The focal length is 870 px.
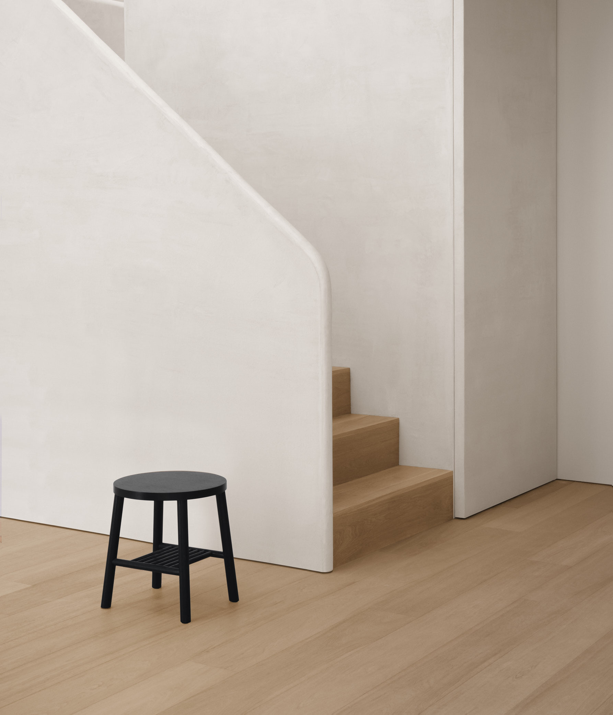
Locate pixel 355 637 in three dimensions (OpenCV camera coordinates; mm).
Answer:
(133, 771, 2391)

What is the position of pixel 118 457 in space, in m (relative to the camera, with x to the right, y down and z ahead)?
(-0.73, 0.39, 3.39)

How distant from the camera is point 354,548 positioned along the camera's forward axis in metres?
3.10

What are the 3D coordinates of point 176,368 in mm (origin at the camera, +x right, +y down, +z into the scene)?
(-481, 41, 3225)

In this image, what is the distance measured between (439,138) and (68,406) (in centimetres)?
185

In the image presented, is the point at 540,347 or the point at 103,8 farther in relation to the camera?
the point at 103,8

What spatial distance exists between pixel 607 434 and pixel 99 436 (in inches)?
93.0

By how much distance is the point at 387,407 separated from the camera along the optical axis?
148 inches

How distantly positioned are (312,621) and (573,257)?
2.41m

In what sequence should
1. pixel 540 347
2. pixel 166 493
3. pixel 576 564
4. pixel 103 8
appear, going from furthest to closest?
pixel 103 8 > pixel 540 347 > pixel 576 564 > pixel 166 493

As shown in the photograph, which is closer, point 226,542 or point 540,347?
point 226,542

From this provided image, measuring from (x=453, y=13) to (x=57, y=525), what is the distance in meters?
2.61

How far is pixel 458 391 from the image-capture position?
3578 mm

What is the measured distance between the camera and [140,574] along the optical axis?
2.97 meters

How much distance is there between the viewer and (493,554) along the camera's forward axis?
10.3 feet

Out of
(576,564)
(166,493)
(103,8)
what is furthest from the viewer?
(103,8)

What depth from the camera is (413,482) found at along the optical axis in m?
3.45

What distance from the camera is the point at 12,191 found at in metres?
3.57

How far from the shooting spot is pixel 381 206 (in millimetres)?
3707

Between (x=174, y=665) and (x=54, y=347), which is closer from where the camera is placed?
(x=174, y=665)

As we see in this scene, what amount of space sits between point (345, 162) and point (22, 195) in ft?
4.46

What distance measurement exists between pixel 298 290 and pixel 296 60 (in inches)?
57.5

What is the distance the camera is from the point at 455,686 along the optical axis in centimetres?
209
